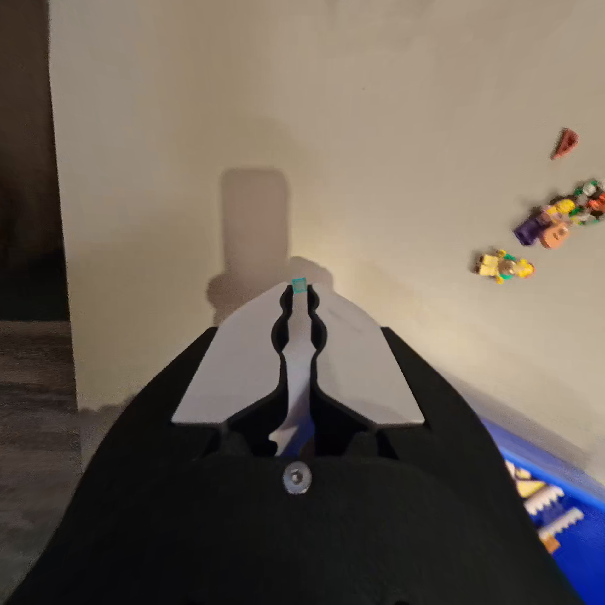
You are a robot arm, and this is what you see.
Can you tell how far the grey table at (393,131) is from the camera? 18.3 centimeters.
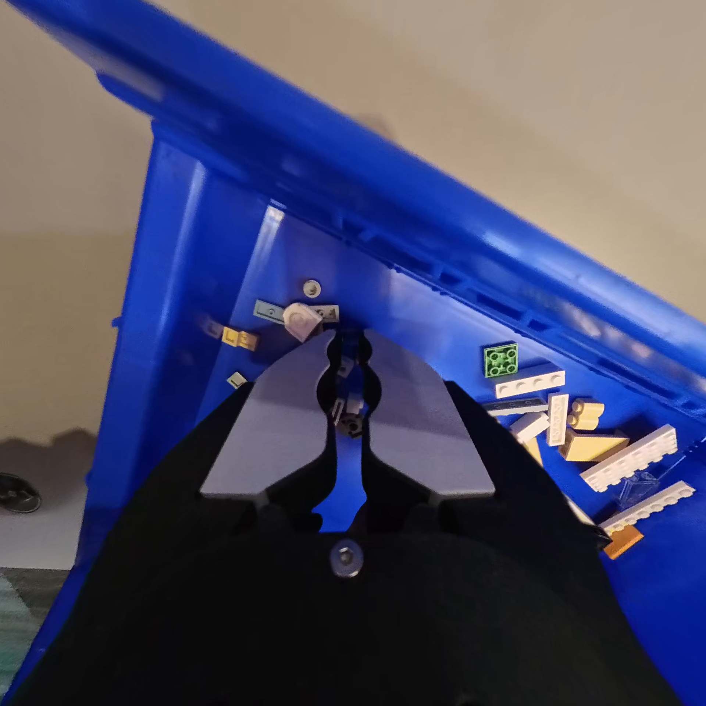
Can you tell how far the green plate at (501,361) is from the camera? 14.6 centimeters.
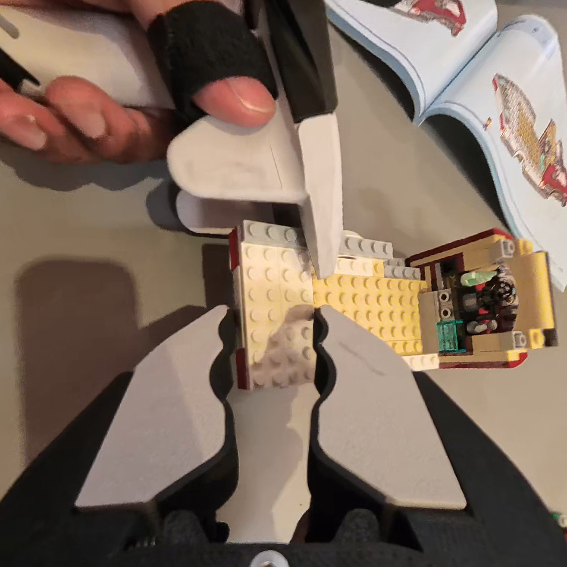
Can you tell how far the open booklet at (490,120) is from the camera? 25.3 centimeters.
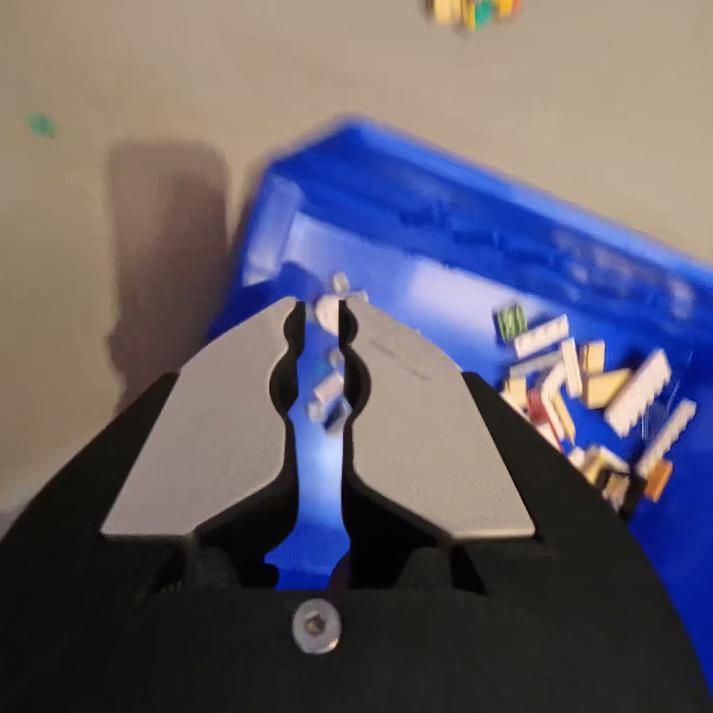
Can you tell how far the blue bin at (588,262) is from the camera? 14.9 centimeters.
